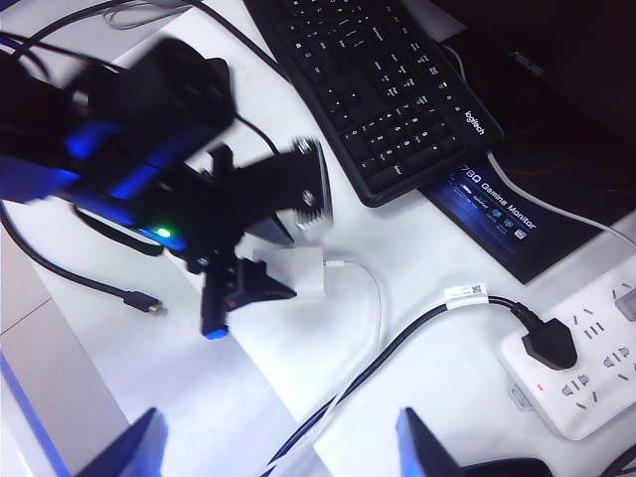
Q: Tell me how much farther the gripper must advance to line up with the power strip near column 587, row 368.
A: 19.7 centimeters
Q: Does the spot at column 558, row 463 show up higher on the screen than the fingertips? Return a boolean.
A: False
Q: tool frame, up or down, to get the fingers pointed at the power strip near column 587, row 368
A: Down
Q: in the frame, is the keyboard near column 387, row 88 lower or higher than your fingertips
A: Higher
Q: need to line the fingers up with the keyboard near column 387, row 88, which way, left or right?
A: Right
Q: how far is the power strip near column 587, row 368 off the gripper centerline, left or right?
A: Right 21.6 centimeters
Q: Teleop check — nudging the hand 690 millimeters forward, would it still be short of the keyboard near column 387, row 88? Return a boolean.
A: False
